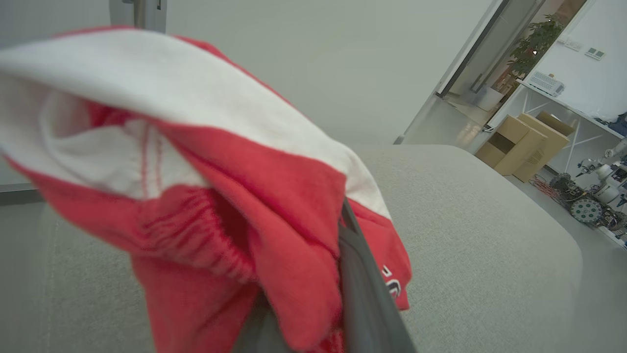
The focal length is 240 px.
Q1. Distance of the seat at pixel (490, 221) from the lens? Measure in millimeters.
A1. 523mm

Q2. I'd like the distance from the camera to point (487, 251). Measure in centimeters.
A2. 43.3cm

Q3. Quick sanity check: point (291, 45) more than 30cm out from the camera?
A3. Yes

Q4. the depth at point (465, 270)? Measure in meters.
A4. 0.367m

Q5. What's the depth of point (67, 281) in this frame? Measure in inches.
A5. 7.7in

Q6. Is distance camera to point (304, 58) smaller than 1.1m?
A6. Yes

